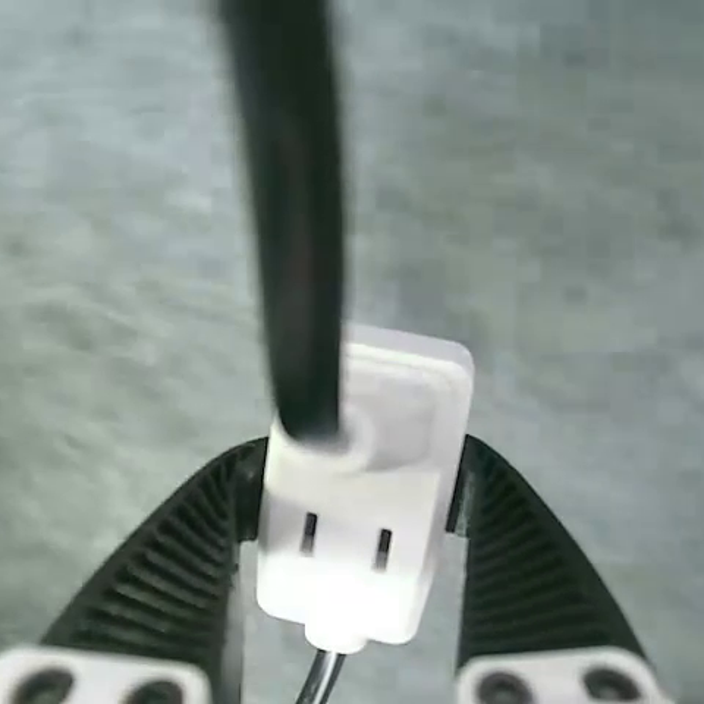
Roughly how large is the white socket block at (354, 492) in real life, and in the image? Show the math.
True size ~ 6.1 cm
Opposite edges: (322, 649), (389, 330)
Size in the image = sqrt((389 - 322)**2 + (649 - 330)**2) = 326 px
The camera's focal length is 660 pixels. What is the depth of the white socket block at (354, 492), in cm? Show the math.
Distance from the camera = focal length * true size / size in the image = 660 * 6.1 / 326 = 12.3 cm
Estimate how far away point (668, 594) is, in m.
0.187
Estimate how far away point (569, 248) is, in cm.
14.9
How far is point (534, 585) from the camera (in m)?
0.091
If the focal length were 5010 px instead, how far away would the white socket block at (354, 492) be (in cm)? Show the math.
Distance from the camera = focal length * true size / size in the image = 5010 * 6.1 / 326 = 93.7 cm
